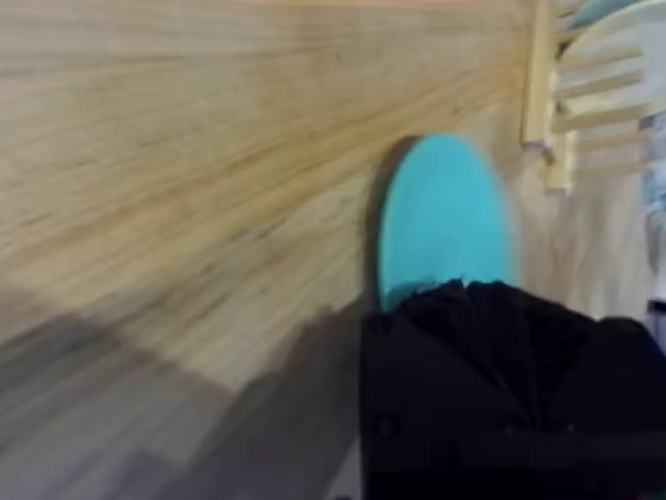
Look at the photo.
Input: is the dish rack near (559, 96) further away than 17 centimeters from cam
Output: Yes
Input: From where this photo was taken, how far away is the teal plate near (443, 221)? (in centimetres) Leave out the unit.
Output: 19.8
Input: The point at (344, 357) — depth? (in centimetres) Leave out the unit.
Output: 16.9
